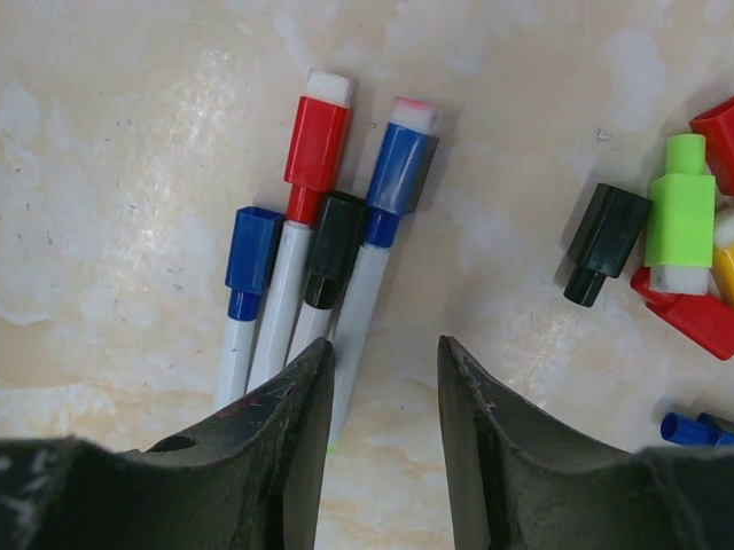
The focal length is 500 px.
**How much distance separates the camera from the loose caps seen at <679, 224> (m)? Answer in a sentence.**
The loose caps seen at <679, 224> sit about 0.121 m away.

**Which sits closer to the camera, point <29, 81> or point <595, 34>, in this frame? Tell me briefly.**
Point <595, 34>, I think.

**How far does the camera sit from point <710, 251> (m)? Tell me briefly.**
Around 0.119 m.

**Give the 3D distance separating point <47, 463> and point <424, 352>. [m] Tell me briefly.**
About 0.130 m.

**i need the depth for point <47, 463>
[m] Tell me briefly.**
About 0.034 m.

**Estimate the real-world distance between point <710, 251> and the loose caps seen at <679, 224>. [m] Tell me briefly.**
Around 0.010 m, point to point.

